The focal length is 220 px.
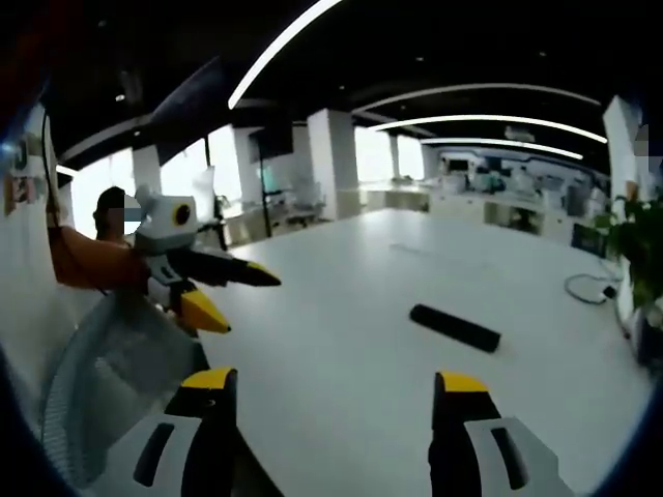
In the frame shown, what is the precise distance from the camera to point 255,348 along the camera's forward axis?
29.0cm

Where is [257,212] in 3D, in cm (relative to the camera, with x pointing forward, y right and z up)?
(205.8, -75.7, 52.1)

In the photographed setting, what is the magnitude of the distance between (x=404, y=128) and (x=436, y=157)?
0.994m

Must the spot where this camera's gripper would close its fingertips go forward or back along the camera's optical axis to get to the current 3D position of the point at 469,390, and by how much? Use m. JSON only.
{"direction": "back", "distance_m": 0.058}

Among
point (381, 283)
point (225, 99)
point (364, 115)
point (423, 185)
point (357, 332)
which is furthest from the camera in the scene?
point (364, 115)

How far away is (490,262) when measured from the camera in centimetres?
48.7

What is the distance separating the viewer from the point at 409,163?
4.324 m

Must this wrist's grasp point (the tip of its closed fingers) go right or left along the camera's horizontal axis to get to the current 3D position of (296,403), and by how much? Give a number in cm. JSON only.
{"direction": "left", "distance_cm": 5.1}

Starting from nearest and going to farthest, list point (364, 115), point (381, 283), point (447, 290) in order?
point (447, 290)
point (381, 283)
point (364, 115)

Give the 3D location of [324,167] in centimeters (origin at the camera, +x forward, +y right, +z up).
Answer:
(352.6, -14.6, 169.1)

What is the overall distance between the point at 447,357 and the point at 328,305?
22.0 centimetres

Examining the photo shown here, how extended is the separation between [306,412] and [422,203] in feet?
10.223

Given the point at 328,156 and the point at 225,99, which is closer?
the point at 225,99

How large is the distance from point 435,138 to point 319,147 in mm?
2760

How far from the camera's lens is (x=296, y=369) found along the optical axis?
254mm

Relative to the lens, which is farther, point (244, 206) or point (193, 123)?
point (244, 206)

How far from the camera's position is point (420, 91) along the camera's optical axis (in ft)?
8.052

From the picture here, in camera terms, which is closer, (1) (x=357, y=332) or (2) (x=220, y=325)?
(2) (x=220, y=325)

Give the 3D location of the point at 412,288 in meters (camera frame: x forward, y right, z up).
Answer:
(0.415, 0.159, -0.047)

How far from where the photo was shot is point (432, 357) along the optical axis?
0.805ft

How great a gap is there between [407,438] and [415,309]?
0.699 ft

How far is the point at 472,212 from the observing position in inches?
81.24

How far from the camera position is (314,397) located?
21.2 centimetres

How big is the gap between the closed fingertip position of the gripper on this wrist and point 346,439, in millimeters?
115

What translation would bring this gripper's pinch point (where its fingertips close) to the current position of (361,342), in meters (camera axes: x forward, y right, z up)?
(0.165, 0.028, -0.053)

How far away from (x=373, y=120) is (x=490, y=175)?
2567 millimetres

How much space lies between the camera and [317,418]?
185 millimetres
